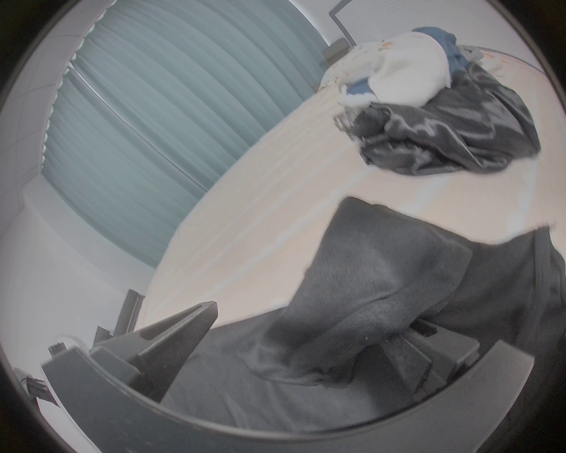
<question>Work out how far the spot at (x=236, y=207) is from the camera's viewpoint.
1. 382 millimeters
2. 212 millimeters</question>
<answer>1</answer>
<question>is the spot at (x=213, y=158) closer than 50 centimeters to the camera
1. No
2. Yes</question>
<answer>1</answer>
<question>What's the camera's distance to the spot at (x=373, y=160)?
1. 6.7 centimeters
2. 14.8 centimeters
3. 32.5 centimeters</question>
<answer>2</answer>
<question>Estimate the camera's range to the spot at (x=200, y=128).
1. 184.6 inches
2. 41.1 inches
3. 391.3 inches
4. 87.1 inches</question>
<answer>2</answer>
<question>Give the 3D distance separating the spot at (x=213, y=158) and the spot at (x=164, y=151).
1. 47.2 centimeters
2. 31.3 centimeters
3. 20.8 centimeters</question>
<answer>1</answer>
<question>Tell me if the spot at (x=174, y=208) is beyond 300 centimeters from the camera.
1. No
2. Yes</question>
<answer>1</answer>
